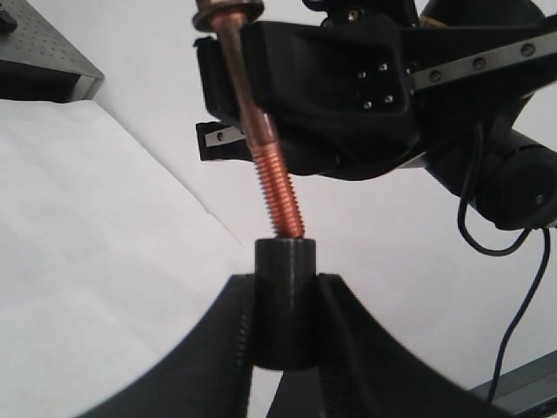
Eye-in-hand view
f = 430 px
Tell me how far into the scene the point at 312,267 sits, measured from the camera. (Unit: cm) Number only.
11.3
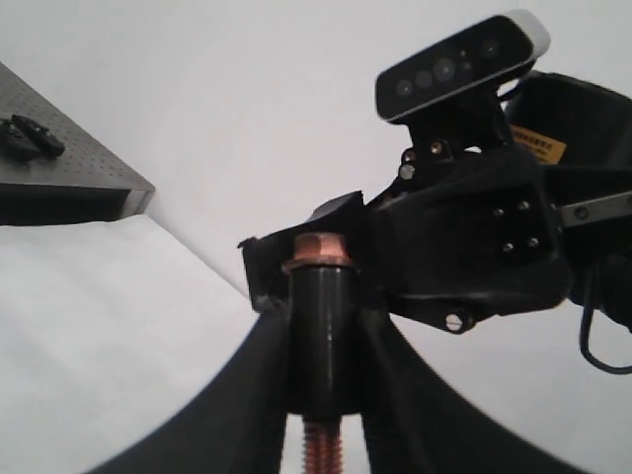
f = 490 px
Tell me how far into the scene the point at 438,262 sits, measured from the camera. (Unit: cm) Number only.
17.6
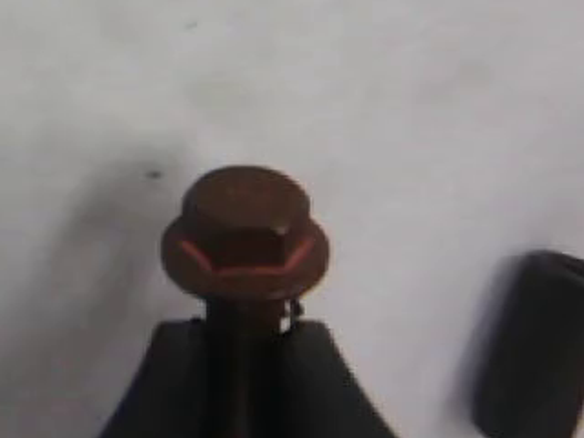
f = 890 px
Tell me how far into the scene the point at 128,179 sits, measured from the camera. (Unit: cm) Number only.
13.4
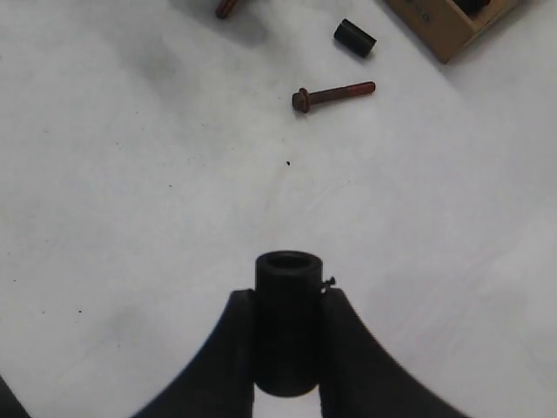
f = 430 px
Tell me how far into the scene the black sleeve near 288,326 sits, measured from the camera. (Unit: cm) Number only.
10.5
